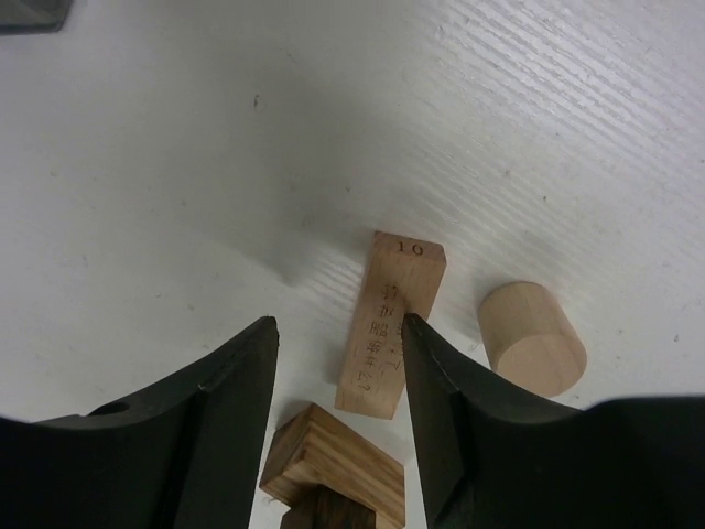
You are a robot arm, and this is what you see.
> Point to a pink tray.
no pink tray in this image
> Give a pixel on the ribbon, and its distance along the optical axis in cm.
not in view
